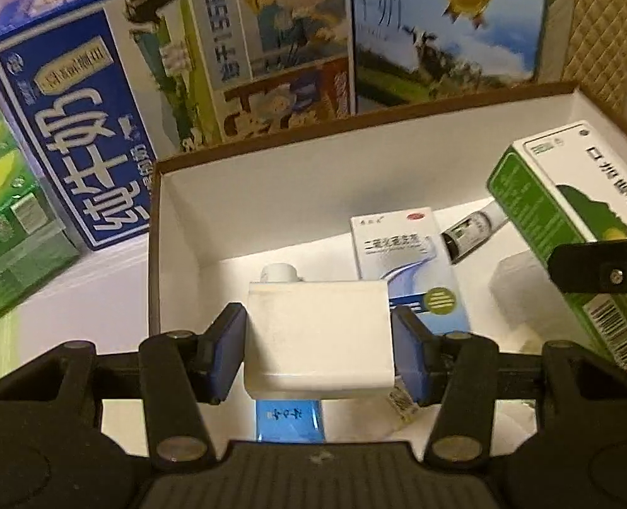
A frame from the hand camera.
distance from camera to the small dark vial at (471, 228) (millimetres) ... 361
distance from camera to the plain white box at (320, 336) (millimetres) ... 153
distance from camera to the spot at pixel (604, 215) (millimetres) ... 163
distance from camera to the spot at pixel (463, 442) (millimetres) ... 65
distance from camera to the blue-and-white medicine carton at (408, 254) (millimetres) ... 329
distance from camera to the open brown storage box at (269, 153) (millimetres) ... 317
